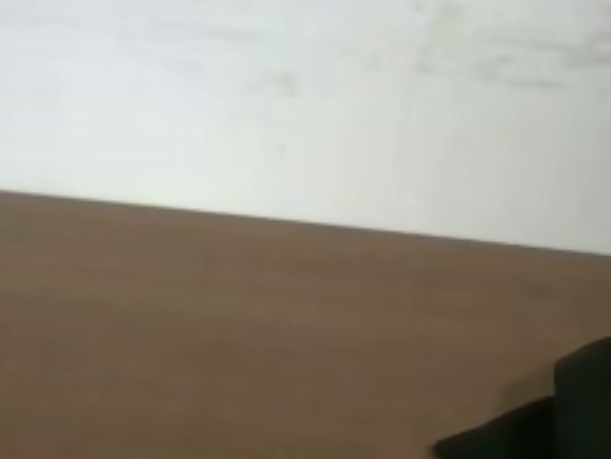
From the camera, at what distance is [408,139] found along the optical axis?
60.6cm

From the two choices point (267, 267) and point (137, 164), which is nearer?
point (267, 267)

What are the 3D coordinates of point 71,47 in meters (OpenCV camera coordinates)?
(-0.157, -0.121, 0.611)

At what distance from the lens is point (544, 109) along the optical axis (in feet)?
1.91

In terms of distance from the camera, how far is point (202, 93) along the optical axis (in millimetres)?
613

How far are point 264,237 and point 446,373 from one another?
190 millimetres

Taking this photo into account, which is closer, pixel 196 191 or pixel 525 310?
pixel 525 310

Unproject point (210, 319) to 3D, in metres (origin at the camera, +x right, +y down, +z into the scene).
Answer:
(-0.054, 0.052, 0.504)

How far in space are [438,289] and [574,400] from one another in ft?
0.59

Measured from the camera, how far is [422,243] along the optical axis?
2.024 ft

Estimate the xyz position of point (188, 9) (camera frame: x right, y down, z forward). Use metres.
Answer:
(-0.076, -0.142, 0.593)

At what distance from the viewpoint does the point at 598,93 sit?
57.2cm

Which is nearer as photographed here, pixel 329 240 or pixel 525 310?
pixel 525 310

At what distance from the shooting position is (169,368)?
0.45 m

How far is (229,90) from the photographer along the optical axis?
2.000 feet

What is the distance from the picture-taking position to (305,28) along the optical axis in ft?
1.93

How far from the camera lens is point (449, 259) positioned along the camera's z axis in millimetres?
591

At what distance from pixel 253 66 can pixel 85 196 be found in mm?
160

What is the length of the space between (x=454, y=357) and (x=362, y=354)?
52 millimetres

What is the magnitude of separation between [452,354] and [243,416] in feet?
0.42
